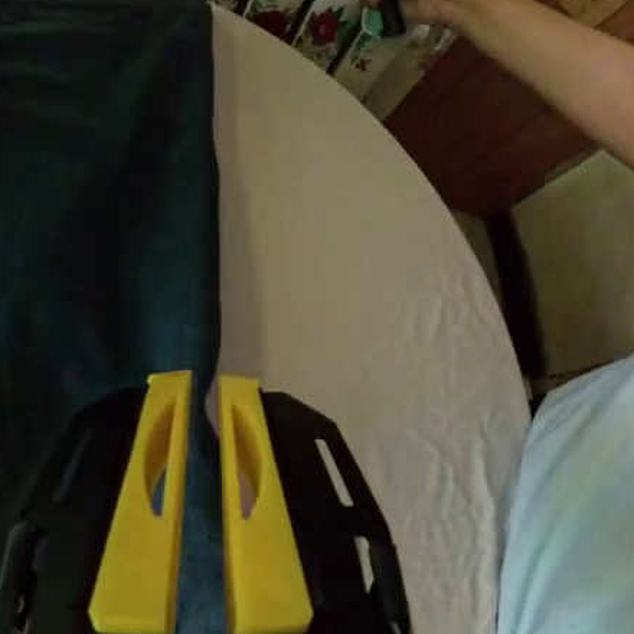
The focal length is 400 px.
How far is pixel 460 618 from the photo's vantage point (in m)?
0.26

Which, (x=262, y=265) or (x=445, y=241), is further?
(x=445, y=241)

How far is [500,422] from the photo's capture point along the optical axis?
1.120 feet

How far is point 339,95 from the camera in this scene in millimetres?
381

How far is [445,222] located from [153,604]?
394 mm

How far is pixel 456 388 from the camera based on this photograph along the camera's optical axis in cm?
32.3

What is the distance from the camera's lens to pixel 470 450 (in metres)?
0.31

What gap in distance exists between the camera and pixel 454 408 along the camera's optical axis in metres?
0.32

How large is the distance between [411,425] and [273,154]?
0.23 meters

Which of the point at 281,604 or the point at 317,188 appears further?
the point at 317,188

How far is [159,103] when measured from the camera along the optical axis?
0.26 meters

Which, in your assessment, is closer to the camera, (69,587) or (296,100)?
(69,587)

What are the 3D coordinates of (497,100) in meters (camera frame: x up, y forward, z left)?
(0.677, 1.155, -0.593)

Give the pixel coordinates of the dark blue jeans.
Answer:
[12,255]

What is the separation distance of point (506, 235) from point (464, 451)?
1.74m

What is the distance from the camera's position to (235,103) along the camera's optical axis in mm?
311

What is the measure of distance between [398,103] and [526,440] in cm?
105.8

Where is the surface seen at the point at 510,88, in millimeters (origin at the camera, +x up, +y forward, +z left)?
(697, 1107, -623)
